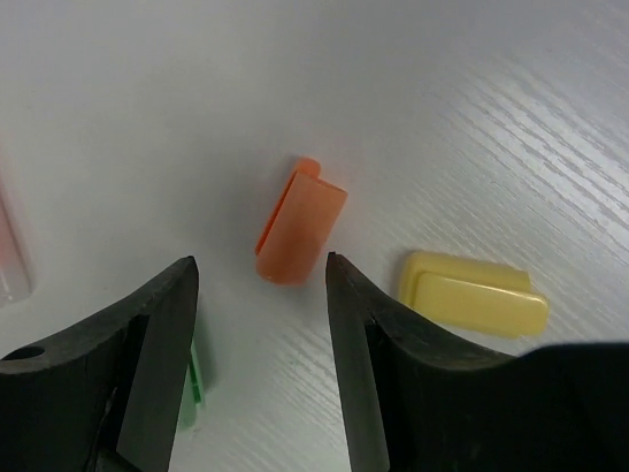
Not the length, the width: how wide is the yellow cap at column 475, row 295?
About 0.024 metres.
Can the hand, opened 0.04 metres, get around the orange cap at column 304, row 217? Return a boolean.
True
Report the longest visible dimension of the orange cap at column 304, row 217.
About 0.040 metres.
Quick check: how far is the orange cap at column 304, row 217 from the yellow cap at column 475, row 295?
About 0.061 metres.
